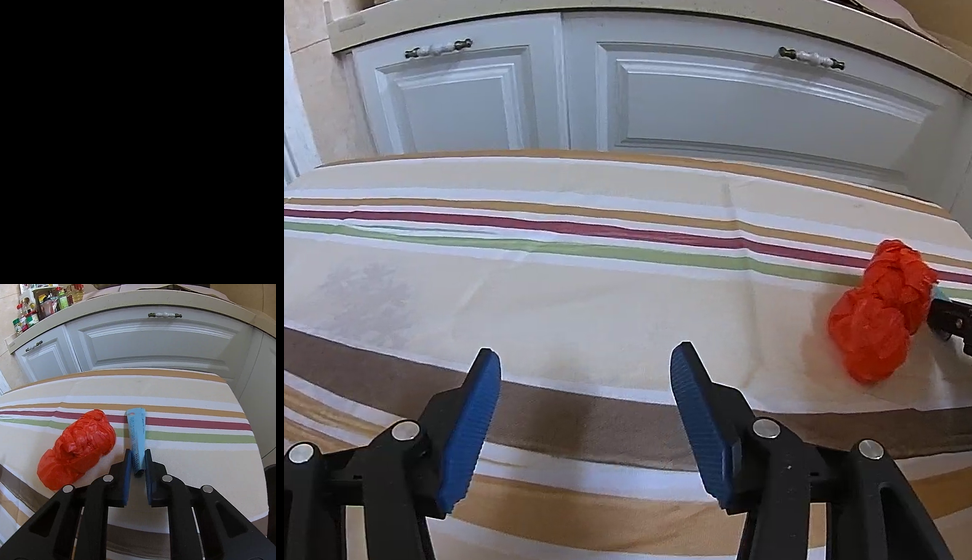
What's the z-distance of the tablecloth @ [517, 292] from the camera? Roughly is fine.
198 millimetres.

What's the z-distance of the spot at pixel [867, 396] from the camera? Roughly is fine.
156 millimetres.

What's the z-distance of the spot at pixel [466, 512] from the camera? Roughly is fine.
113 millimetres.

What's the z-distance of the spot at pixel [669, 0] from the camera? Roughly is fine.
422 millimetres.

What's the z-distance of the spot at pixel [578, 363] from the camera? Roughly is fine.
169 millimetres.

What's the z-distance of the spot at pixel [480, 389] from the camera? Roughly is fine.
97 millimetres.

Checking: how far is the spot at pixel [845, 152] from my camera right now? Roughly is fine.
592 millimetres.

Estimate the distance between the camera and the spot at pixel [413, 68]. Roughly is fine.
475 millimetres.

